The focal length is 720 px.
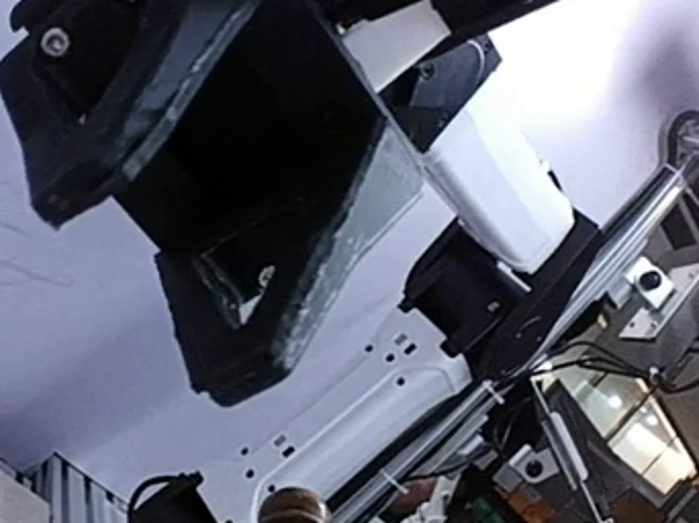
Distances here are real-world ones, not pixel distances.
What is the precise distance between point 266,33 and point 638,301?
2.497 feet

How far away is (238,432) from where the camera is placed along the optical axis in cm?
72.0

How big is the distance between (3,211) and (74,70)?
481mm

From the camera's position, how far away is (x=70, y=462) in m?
0.67

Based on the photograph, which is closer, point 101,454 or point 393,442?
point 393,442

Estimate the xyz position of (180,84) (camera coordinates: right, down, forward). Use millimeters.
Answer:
(-29, -31, 120)

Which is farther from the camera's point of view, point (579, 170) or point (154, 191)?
point (579, 170)

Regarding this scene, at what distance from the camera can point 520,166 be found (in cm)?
40.6

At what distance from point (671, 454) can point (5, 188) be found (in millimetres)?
3949

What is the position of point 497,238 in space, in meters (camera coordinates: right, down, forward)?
(0.089, -0.014, 0.430)

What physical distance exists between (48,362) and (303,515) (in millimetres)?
596

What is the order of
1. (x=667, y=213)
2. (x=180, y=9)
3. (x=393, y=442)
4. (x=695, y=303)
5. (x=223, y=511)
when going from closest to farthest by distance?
(x=180, y=9) < (x=223, y=511) < (x=393, y=442) < (x=695, y=303) < (x=667, y=213)

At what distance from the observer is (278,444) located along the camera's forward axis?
0.48 meters

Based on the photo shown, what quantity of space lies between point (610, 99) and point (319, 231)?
27.75 inches

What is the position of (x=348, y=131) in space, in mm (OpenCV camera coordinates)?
(0, -30, 164)

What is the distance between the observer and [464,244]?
1.574ft

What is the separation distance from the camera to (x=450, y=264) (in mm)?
481

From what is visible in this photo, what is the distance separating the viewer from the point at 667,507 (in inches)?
132.89

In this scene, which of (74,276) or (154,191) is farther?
(74,276)

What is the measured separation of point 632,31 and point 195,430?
638 mm

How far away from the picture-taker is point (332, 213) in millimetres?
146

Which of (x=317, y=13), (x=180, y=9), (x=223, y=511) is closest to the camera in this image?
(x=180, y=9)

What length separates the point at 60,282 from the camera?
0.61m
